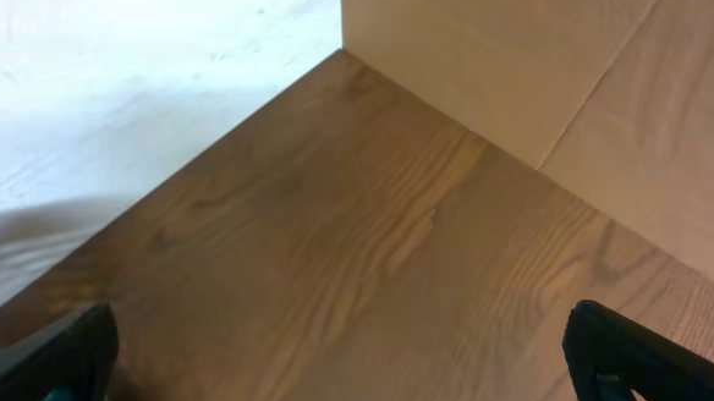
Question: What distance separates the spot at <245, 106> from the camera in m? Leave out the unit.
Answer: 0.647

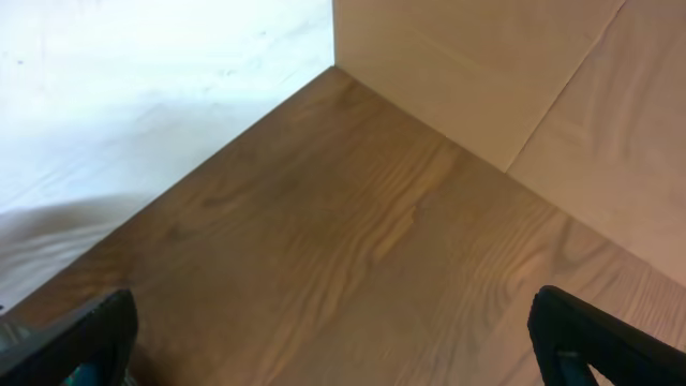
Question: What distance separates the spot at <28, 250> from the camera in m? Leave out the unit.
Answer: 0.481

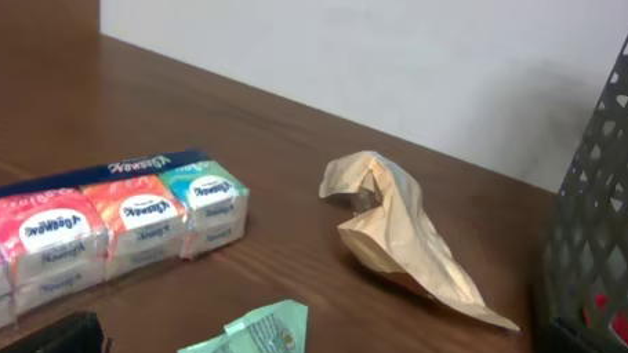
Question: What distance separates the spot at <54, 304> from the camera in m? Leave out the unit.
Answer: 0.279

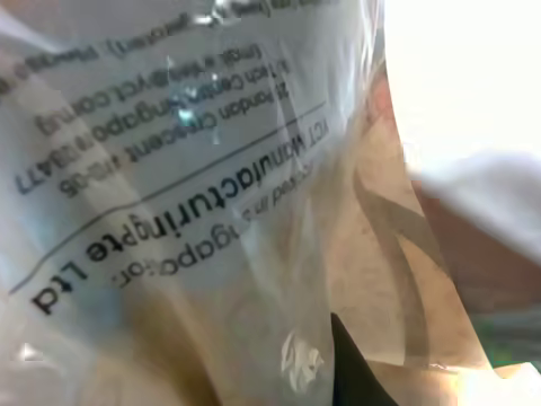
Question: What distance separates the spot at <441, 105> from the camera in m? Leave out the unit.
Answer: 0.360

